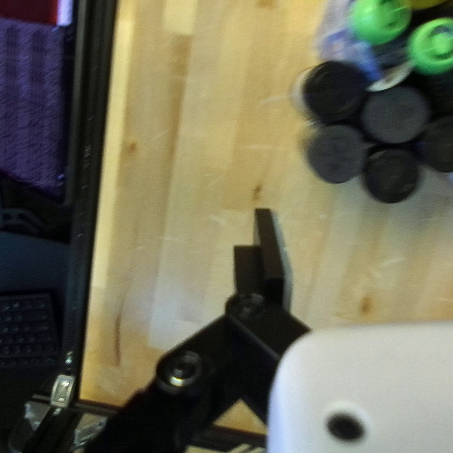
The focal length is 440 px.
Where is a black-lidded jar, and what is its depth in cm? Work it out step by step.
Position in the image: (391, 175)
Edges: (363, 171), (420, 177)
Span in pixels = √((420 − 363)² + (177 − 171)²) = 57 px
True span ≈ 4.3 cm
Distance from the camera = focal length × true span ÷ span in pixels = 440 × 4.3 ÷ 57 = 33.2 cm
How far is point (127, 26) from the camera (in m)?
0.419
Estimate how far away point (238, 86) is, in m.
0.428
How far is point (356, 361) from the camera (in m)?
0.084
